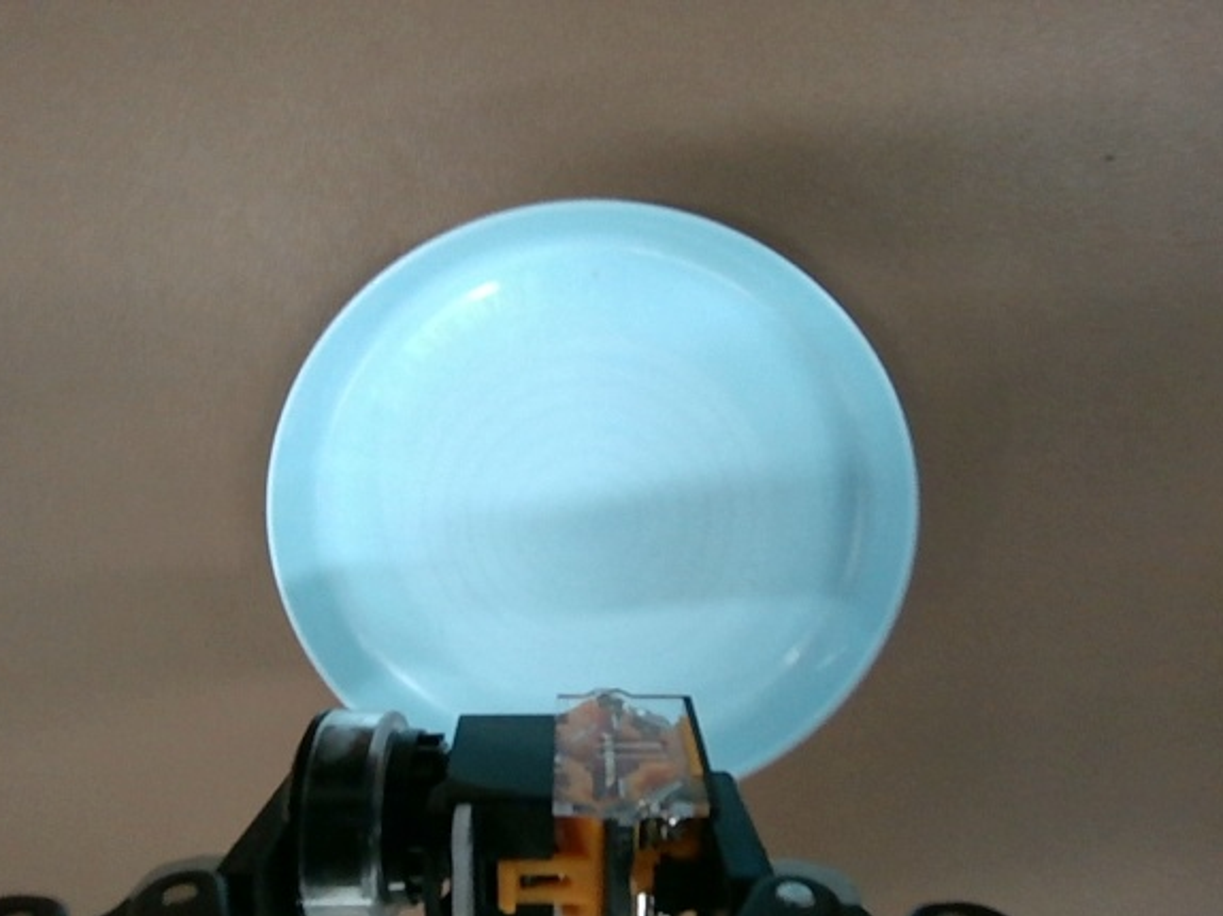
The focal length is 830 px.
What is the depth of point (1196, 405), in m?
0.239
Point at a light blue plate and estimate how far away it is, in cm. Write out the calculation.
Location: (593, 448)
Edges: (279, 429), (914, 520)
Size in the image = √((914 − 279)² + (520 − 429)²) = 641 px
Physical size ≈ 18.0 cm
Depth = focal length × physical size ÷ size in the image = 830 × 18.0 ÷ 641 = 23.3 cm
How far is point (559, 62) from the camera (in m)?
0.212
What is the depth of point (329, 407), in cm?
23.2
